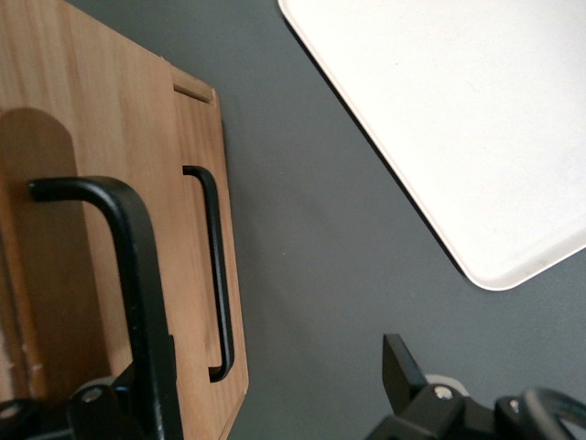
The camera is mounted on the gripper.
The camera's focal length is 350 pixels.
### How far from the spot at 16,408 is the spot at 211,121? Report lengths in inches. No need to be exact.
11 inches

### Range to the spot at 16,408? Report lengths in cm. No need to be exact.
9 centimetres

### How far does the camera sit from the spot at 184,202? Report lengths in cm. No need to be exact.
25 centimetres

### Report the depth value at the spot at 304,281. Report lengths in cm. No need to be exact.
40 centimetres

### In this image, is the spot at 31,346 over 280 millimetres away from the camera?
no

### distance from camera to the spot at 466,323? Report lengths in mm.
378 millimetres

